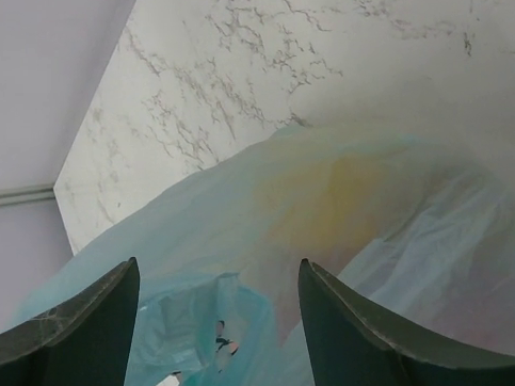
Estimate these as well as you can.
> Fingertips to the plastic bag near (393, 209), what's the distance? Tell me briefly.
roughly 15.7cm
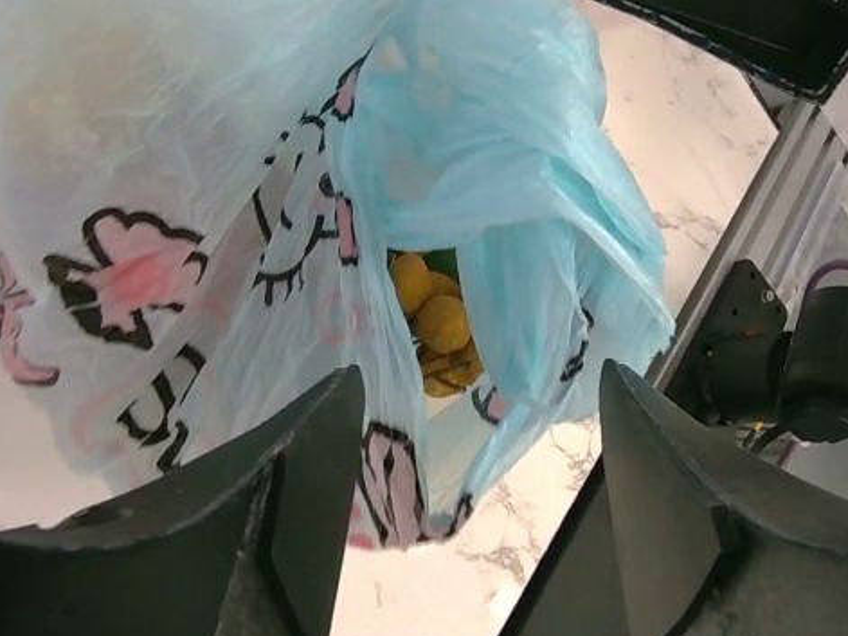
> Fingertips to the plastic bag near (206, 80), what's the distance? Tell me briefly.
roughly 9.5cm
